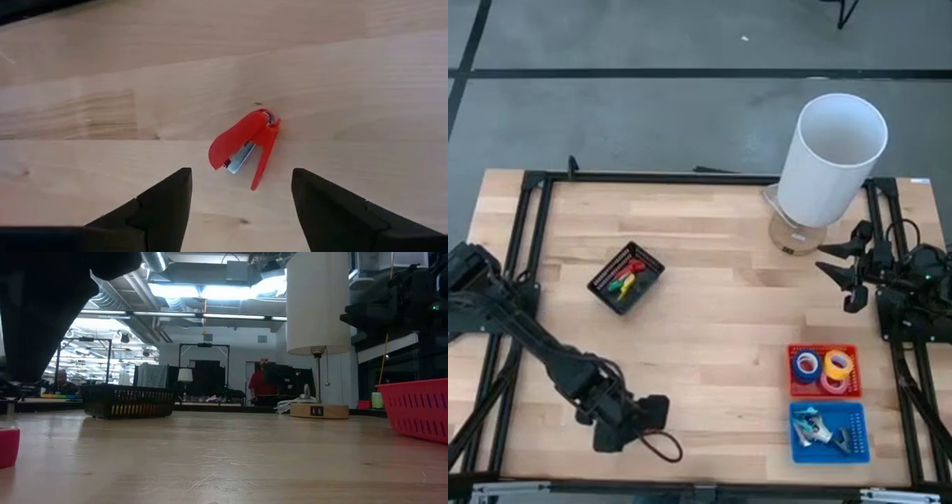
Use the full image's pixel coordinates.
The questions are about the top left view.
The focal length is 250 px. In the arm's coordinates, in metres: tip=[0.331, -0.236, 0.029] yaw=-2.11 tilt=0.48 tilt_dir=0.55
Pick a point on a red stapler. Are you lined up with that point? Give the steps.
Red stapler: pixel (244, 148)
Where the gripper would land: (260, 164)
Offset right in the picture ≈ -0.008 m
Offset up in the picture ≈ 0.009 m
Picture right, in the arm's axes = (cos(yaw), sin(yaw)) = (cos(-2.11), sin(-2.11)) = (-0.513, -0.858)
Picture up, in the arm's axes = (-sin(yaw), cos(yaw)) = (0.858, -0.513)
Move = offset right × picture right + offset up × picture up = -0.008 × (-0.513, -0.858) + 0.009 × (0.858, -0.513) = (0.012, 0.002) m
New position = tip + move = (0.331, -0.236) + (0.012, 0.002) = (0.343, -0.234) m
Distance to move = √(0.012² + 0.002²) = 0.012 m
Lined up (within 0.02 m)? 0.012 < 0.02, so yes
